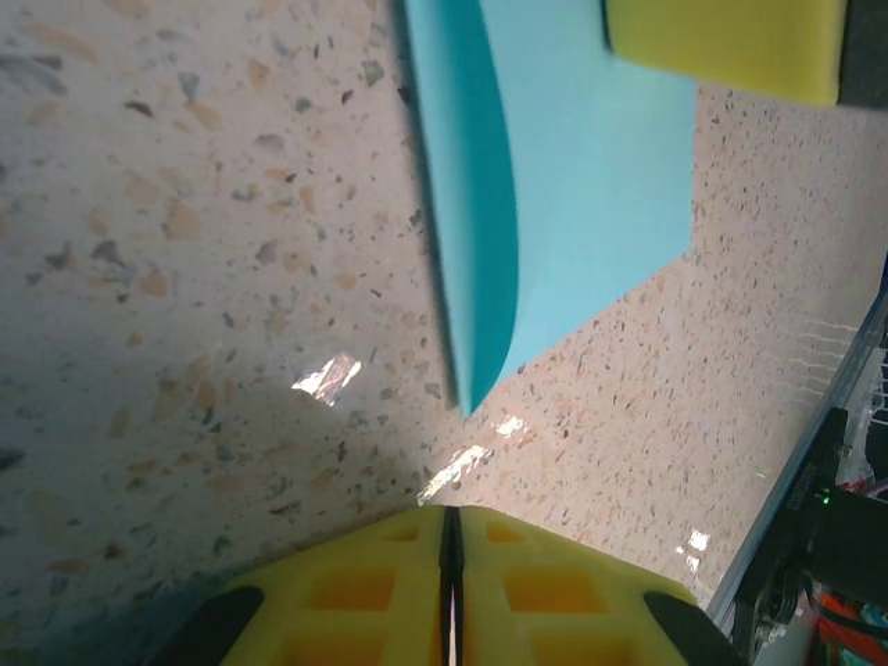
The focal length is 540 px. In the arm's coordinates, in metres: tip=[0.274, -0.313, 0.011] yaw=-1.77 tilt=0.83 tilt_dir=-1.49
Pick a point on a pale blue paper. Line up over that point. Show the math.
Pale blue paper: at (559, 144)
Spot straight below the gripper: (435, 521)
Offset right in the image ~ 0.032 m
Offset up in the image ~ 0.065 m
Image right, in the arm's axes = (cos(yaw), sin(yaw)) = (cos(-1.77), sin(-1.77)) = (-0.198, -0.980)
Image up, in the arm's axes = (-sin(yaw), cos(yaw)) = (0.980, -0.198)
Move = offset right * image right + offset up * image up = 0.032 * (-0.198, -0.980) + 0.065 * (0.980, -0.198) = (0.057, -0.044) m
Target = tip + move = (0.274, -0.313) + (0.057, -0.044) = (0.331, -0.357) m
Length of the move = sqrt(0.057**2 + (-0.044)**2) = 0.072 m
Lined up before the move (within 0.02 m)? 0.072 >= 0.02, so no
